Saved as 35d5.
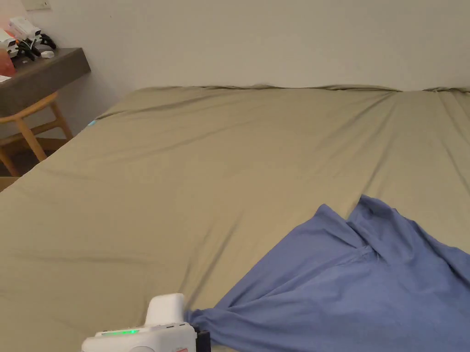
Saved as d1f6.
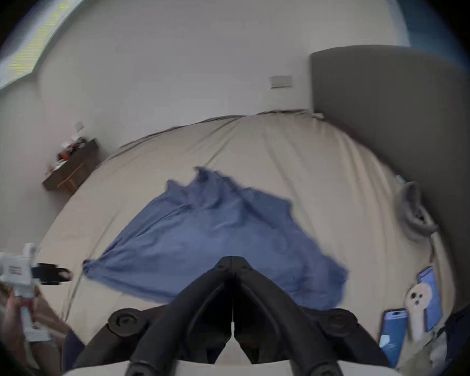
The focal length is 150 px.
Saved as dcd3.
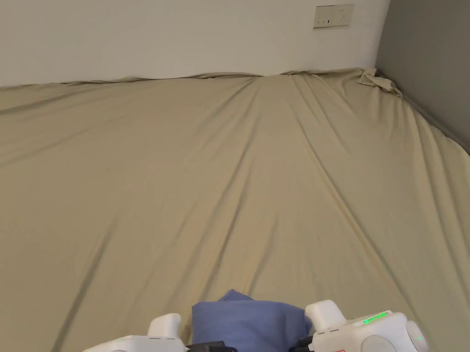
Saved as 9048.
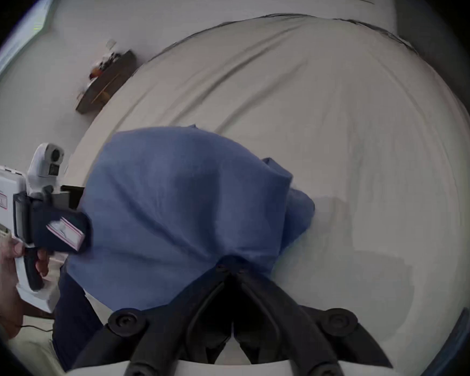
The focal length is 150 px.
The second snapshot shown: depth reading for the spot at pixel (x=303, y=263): 256 mm
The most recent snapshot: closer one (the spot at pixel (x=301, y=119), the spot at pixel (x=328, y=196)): the spot at pixel (x=328, y=196)
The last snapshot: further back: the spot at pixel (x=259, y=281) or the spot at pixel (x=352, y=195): the spot at pixel (x=352, y=195)
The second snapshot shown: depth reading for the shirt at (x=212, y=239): 341 mm
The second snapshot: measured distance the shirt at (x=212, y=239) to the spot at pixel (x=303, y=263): 206 mm
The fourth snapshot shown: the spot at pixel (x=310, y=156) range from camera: 123 mm
